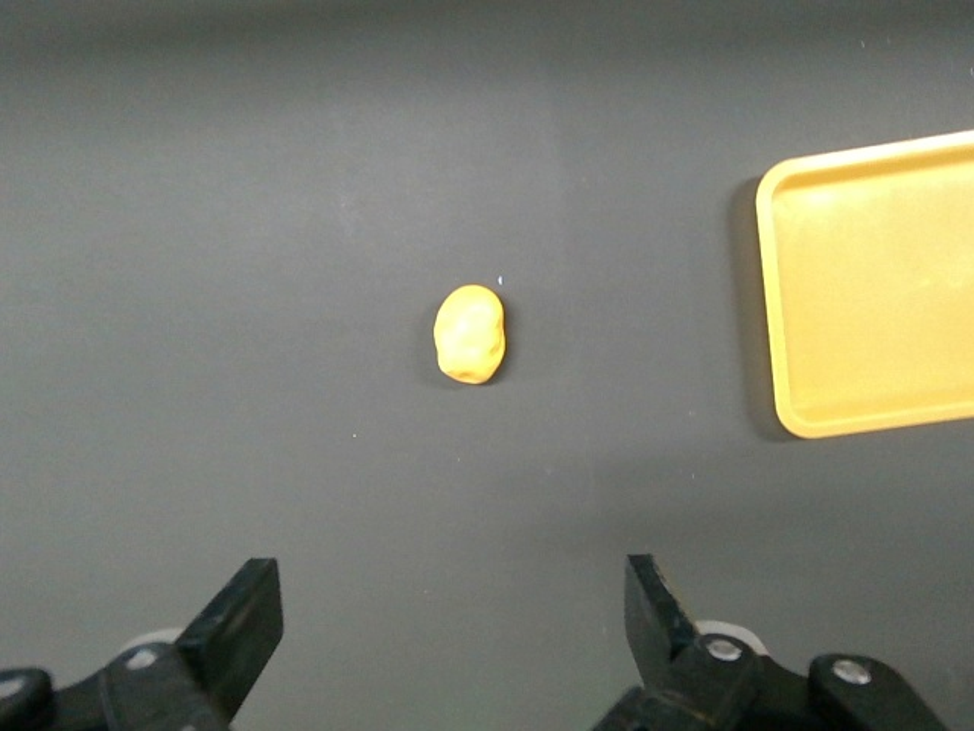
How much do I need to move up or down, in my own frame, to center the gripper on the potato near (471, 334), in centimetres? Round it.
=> Up: 6 cm.
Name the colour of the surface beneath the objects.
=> Dark grey
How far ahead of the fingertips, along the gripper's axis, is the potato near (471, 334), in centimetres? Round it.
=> 39 cm.
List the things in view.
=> Yellow lump, yellow tray, two black gripper fingers, grey surface
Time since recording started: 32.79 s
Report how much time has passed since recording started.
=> 32.79 s have passed since recording started.
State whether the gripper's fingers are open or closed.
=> The gripper's fingers are open.
